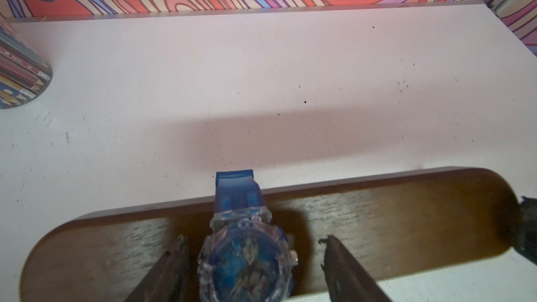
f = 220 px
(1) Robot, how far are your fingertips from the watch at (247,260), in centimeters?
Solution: 1.3 centimeters
